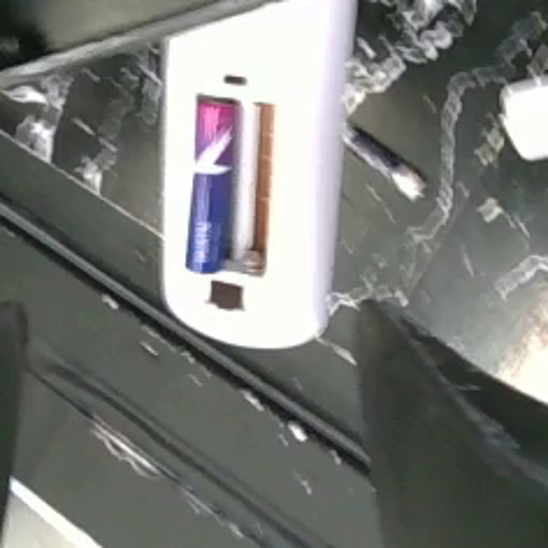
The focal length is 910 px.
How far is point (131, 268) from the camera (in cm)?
46.2
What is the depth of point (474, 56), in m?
0.383
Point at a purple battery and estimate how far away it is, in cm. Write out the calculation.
Position in the image: (207, 244)
Edges: (206, 273), (218, 99)
Span in pixels = √((218 − 206)² + (273 − 99)²) = 174 px
Physical span ≈ 4.4 cm
Depth = focal length × physical span / span in pixels = 910 × 4.4 / 174 = 23.0 cm
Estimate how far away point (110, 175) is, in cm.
46.1
